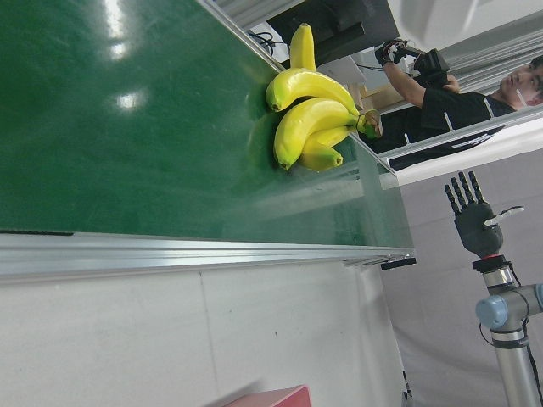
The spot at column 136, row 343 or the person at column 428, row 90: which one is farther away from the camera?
the person at column 428, row 90
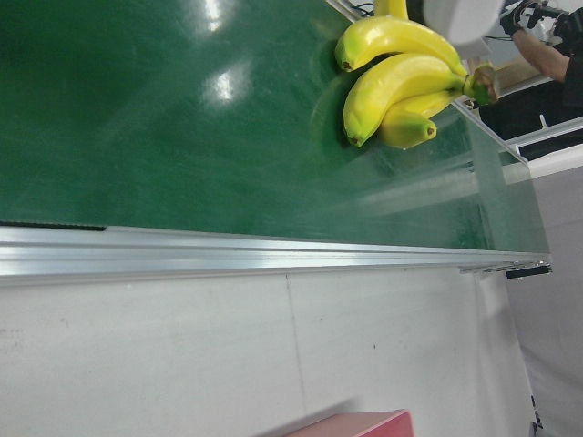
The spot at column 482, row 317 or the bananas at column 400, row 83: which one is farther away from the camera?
the spot at column 482, row 317
